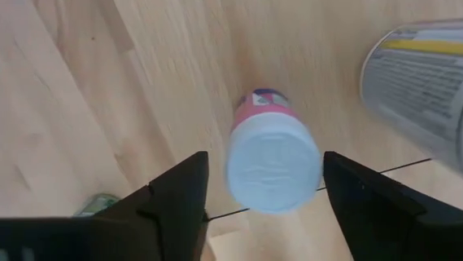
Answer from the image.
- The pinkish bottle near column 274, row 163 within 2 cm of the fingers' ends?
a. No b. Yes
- b
